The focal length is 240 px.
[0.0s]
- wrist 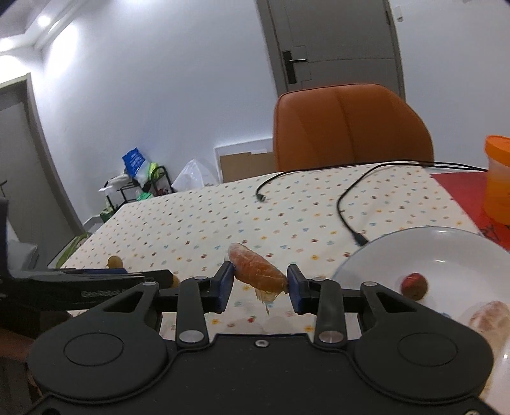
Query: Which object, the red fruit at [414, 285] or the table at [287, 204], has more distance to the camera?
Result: table
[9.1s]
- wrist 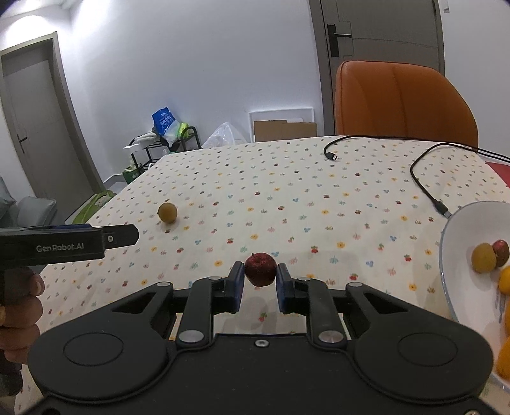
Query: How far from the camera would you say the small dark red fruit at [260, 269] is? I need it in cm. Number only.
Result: 13.7
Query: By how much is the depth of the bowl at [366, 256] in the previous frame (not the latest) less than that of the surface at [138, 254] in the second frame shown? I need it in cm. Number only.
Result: 5.7
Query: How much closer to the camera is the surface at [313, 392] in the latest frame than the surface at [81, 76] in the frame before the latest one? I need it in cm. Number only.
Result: 141.4
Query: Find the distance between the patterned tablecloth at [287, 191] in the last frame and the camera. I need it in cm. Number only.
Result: 30.1
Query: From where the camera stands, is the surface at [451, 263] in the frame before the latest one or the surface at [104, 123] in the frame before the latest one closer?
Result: surface at [451, 263] in the frame before the latest one
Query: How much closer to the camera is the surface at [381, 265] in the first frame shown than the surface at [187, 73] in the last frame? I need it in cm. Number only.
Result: 134.0
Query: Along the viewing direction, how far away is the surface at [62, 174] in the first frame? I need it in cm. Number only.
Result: 196.0
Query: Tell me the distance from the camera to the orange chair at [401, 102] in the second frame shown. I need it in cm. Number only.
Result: 50.0
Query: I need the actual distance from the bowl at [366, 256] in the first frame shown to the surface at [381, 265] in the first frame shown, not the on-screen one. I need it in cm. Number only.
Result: 1.7
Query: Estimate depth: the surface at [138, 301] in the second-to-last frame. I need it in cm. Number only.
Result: 7.7
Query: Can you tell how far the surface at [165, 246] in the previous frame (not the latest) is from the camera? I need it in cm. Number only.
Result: 33.6
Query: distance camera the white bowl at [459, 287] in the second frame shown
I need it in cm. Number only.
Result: 12.9
